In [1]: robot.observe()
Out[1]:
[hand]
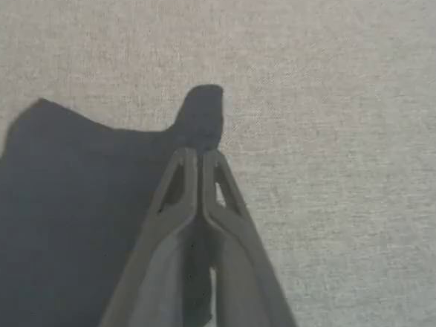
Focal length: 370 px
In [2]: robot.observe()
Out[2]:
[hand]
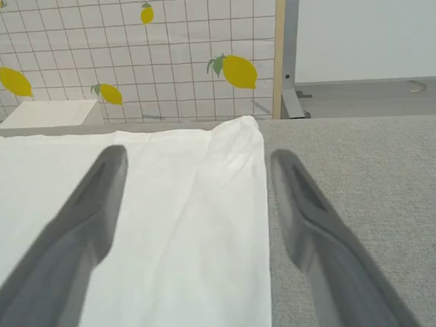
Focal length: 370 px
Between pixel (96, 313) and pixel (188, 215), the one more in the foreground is pixel (96, 313).
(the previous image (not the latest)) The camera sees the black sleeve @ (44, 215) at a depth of 13.8 centimetres.
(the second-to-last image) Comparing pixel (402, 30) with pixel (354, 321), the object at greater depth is pixel (402, 30).
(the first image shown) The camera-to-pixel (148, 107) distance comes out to 15.7 centimetres.
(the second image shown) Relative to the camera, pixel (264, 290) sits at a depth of 22.5 centimetres.
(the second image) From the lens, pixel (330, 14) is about 94.2 centimetres away.
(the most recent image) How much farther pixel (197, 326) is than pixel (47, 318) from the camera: 14.9 centimetres.
